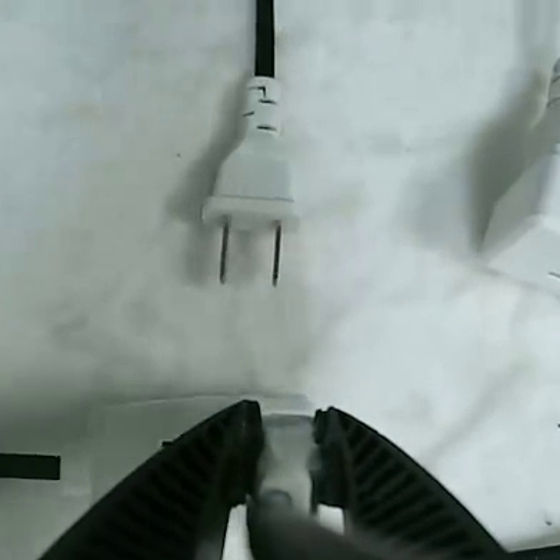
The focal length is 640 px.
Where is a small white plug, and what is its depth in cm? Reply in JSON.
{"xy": [253, 189], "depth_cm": 15.7}
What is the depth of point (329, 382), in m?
0.17
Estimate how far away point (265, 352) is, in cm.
16.5
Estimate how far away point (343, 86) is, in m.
0.17
